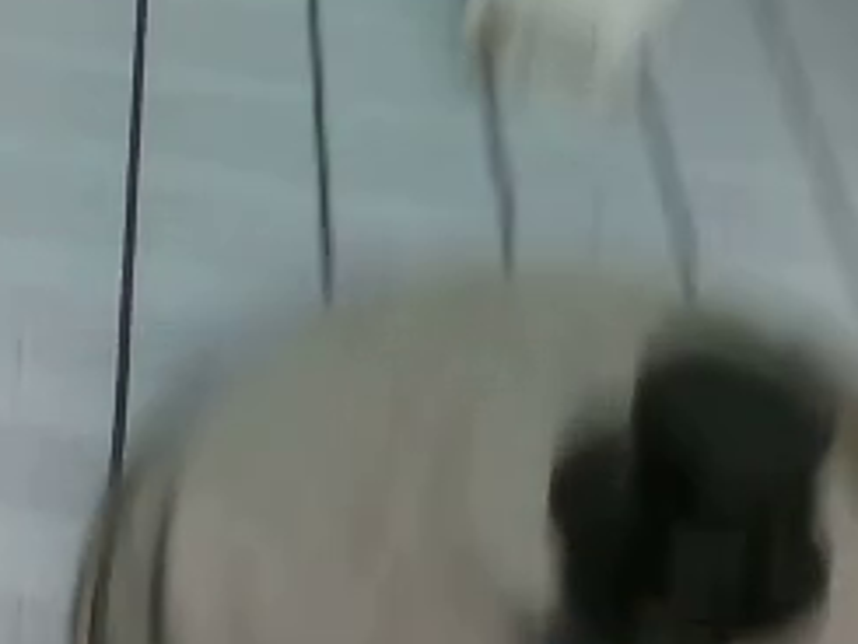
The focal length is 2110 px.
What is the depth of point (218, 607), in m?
0.386
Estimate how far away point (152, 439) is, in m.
0.449
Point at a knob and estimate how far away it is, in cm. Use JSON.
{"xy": [684, 512], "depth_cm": 36.6}
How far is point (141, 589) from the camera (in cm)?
39.9
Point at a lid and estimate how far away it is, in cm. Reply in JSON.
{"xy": [520, 586], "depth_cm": 38.4}
